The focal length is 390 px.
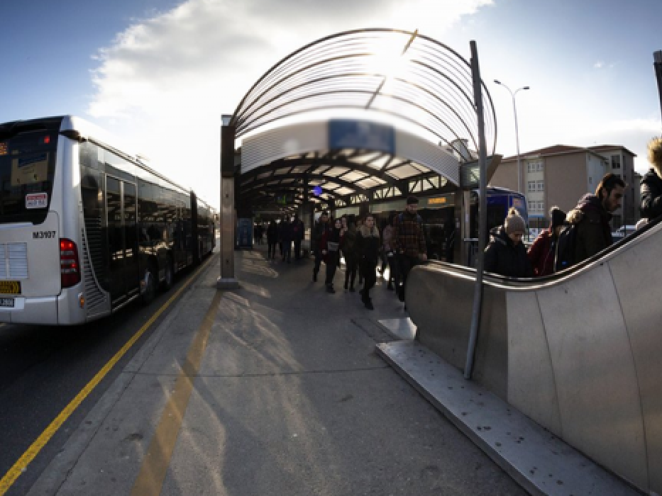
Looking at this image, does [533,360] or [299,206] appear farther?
[299,206]

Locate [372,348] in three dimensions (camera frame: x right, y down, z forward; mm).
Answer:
(492, 1268, 4960)

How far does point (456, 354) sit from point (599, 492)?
186cm

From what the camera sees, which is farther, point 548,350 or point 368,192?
point 368,192

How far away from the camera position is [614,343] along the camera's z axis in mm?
2332

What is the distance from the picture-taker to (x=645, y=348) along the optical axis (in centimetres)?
216

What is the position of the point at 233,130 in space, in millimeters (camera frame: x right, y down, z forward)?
(-2536, -3028, 9727)

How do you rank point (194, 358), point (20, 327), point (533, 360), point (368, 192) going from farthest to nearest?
point (368, 192) > point (20, 327) > point (194, 358) > point (533, 360)

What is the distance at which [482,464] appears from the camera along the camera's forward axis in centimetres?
262

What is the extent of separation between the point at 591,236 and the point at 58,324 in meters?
5.62

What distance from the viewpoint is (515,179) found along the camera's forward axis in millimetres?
51855

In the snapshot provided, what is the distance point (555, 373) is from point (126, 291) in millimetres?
5634

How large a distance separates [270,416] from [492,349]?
1966 mm

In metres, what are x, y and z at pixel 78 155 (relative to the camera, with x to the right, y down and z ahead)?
(-3.15, -1.16, 4.52)

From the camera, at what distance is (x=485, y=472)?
2.55 metres

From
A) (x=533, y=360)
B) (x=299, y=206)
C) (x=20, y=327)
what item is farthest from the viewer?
(x=299, y=206)

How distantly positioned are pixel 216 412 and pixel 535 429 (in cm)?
240

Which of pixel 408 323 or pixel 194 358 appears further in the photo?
pixel 408 323

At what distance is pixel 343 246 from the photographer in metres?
9.10

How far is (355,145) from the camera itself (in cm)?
505

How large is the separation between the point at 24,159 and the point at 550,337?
18.8 ft

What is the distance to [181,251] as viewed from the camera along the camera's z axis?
1102 cm

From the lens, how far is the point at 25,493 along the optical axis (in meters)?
2.11
